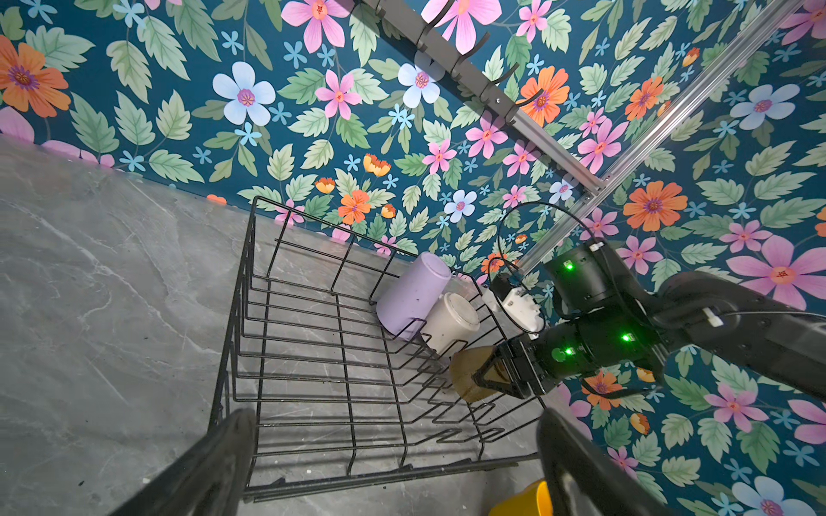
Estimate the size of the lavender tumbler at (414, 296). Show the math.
True size ~ 14.4 cm
Opposite edges: (386, 329), (445, 263)
Size in pixels = sqrt((445 - 386)**2 + (329 - 263)**2) = 89 px
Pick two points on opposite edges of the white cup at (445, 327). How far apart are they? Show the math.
True size ~ 10.5 cm
Opposite edges: (428, 345), (469, 303)
Size in pixels = sqrt((469 - 428)**2 + (345 - 303)**2) = 59 px
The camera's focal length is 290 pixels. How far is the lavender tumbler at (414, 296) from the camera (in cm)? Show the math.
Distance from the camera = focal length * true size / size in pixels = 290 * 14.4 / 89 = 46.9 cm
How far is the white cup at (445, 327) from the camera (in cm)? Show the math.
Distance from the camera = focal length * true size / size in pixels = 290 * 10.5 / 59 = 51.6 cm
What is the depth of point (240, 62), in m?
0.436
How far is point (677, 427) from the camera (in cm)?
60.0
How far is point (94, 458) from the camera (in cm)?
23.9
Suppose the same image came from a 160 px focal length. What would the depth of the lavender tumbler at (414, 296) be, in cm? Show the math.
Distance from the camera = focal length * true size / size in pixels = 160 * 14.4 / 89 = 25.9 cm
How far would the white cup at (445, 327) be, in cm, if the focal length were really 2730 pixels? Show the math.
Distance from the camera = focal length * true size / size in pixels = 2730 * 10.5 / 59 = 485.8 cm
